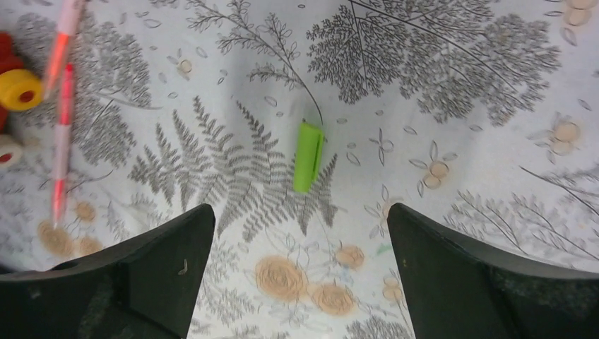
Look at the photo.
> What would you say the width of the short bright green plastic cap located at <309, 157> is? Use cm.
1.5 cm
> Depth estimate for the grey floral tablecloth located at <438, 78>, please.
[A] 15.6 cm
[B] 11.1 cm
A
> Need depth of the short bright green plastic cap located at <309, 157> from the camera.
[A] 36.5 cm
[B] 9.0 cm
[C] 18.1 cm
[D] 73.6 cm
C
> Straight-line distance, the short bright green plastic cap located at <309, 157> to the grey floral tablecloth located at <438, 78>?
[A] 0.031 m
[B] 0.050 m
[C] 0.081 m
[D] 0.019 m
C
